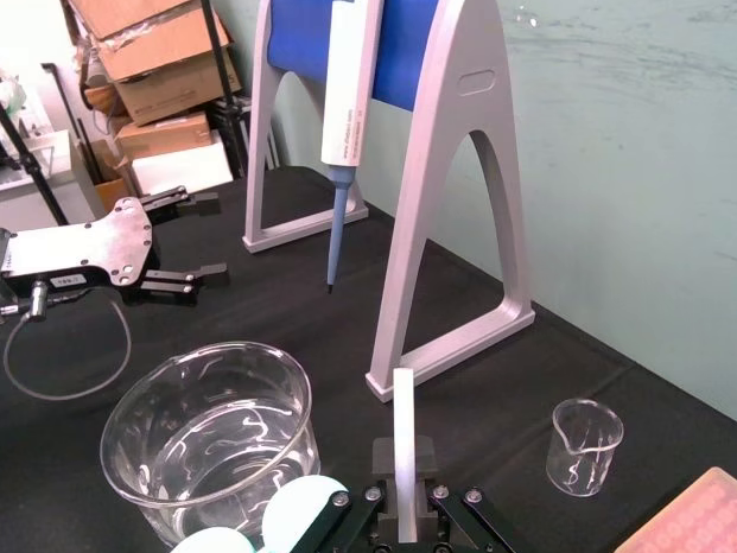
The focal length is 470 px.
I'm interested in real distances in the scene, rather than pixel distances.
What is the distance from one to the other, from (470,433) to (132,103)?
5.487 ft

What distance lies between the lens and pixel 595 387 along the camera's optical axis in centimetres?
35.6

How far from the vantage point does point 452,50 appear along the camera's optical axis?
254 millimetres

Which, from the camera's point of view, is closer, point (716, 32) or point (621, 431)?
point (621, 431)

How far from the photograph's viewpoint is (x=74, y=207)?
112.1cm

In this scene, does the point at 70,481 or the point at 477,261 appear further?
the point at 477,261

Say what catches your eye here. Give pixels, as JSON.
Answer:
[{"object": "rod", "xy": [404, 430]}]

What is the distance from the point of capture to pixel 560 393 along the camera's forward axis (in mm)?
355

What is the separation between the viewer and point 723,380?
586 mm

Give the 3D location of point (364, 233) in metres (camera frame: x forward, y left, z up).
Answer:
(0.585, 0.004, 0.054)

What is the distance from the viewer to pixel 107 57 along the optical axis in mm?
1457

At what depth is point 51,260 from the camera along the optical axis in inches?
13.03

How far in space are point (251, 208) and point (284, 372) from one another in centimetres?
33.4

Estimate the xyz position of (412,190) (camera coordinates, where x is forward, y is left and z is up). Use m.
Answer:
(0.295, -0.028, 0.054)

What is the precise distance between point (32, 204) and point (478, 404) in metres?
1.167

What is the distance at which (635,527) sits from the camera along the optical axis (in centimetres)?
26.9

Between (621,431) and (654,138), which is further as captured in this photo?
(654,138)

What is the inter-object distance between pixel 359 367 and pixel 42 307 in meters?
0.235
